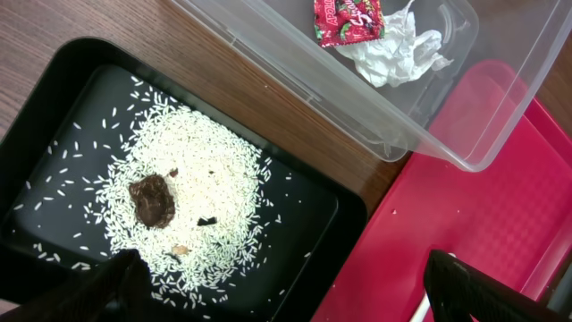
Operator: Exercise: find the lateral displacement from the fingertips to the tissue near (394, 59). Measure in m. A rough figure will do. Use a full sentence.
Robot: Measured sideways from the fingers, the position of the tissue near (394, 59) is 0.09 meters right.
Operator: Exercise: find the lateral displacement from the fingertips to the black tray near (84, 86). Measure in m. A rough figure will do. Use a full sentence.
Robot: Measured sideways from the fingers, the position of the black tray near (84, 86) is 0.15 meters left.
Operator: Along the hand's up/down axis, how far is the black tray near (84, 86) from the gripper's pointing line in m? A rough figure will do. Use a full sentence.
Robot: The up/down offset of the black tray near (84, 86) from the tool axis, in the gripper's own frame, is 0.03 meters up.
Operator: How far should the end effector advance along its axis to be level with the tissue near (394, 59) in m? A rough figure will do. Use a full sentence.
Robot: The fingertips would come level with the tissue near (394, 59) after a forward move of 0.19 meters.
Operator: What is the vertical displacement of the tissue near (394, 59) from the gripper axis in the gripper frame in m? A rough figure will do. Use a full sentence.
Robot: The gripper-frame vertical offset from the gripper line to the tissue near (394, 59) comes out to 0.04 meters up.
